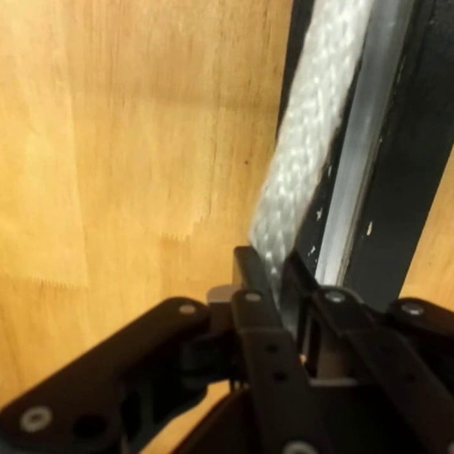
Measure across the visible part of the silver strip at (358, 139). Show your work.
Actual span ≈ 1.4 cm
Edges: (344, 136), (379, 144)
Span in the image = √((379 − 344)² + (144 − 136)²) = 36 px
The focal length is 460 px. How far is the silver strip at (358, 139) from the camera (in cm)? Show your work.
Distance = focal length × actual span / span in the image = 460 × 1.4 / 36 = 17.9 cm
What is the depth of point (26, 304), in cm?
37.5
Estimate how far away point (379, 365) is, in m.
0.092
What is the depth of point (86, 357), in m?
0.101
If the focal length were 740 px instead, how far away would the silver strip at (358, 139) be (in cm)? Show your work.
Distance = focal length × actual span / span in the image = 740 × 1.4 / 36 = 28.8 cm
